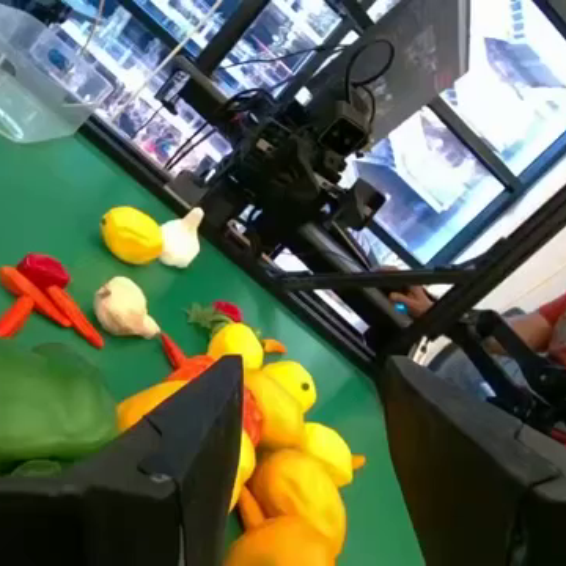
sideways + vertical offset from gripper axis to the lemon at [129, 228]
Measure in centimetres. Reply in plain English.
The in-plane displacement from the gripper axis to the lemon at [129, 228] amounts to 13.1cm to the left and 5.7cm down.

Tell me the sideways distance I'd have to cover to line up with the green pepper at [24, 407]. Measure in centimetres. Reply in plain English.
The left/right displacement of the green pepper at [24, 407] relative to the tool tip is 10.1cm to the left.

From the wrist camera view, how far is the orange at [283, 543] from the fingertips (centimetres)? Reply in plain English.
From the fingertips, the distance to the orange at [283, 543] comes to 23.3cm.

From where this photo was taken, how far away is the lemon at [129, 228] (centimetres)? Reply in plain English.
Relative to the camera, the lemon at [129, 228] sits at a depth of 48.6cm.

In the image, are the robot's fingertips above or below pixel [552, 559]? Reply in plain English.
The robot's fingertips appear above pixel [552, 559] in the image.

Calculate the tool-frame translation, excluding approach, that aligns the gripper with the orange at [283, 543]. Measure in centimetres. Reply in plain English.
In the gripper frame, pointing the fingers straight at the orange at [283, 543] calls for a shift of 0.7cm to the right and 19.0cm down.

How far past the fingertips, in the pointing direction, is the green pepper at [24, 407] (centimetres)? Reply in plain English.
For the fingertips to be even with the green pepper at [24, 407], the arm must advance 7.5cm.

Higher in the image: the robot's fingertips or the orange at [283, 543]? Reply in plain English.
In the image, the robot's fingertips appear higher than the orange at [283, 543].

